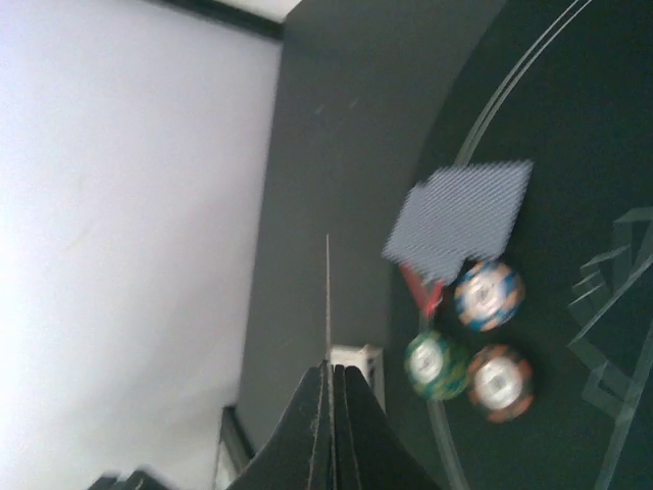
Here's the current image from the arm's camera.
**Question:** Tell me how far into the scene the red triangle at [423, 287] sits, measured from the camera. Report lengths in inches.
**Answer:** About 11.9 inches from the camera.

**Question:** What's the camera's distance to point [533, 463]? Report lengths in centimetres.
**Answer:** It's 22.6 centimetres away.

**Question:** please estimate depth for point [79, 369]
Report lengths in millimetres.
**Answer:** I'd estimate 677 millimetres.

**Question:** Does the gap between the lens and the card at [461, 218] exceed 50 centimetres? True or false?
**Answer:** False

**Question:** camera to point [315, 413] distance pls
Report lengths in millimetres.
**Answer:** I'd say 67 millimetres.

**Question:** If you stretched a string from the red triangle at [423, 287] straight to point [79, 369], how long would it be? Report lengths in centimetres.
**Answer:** Looks like 64.5 centimetres.

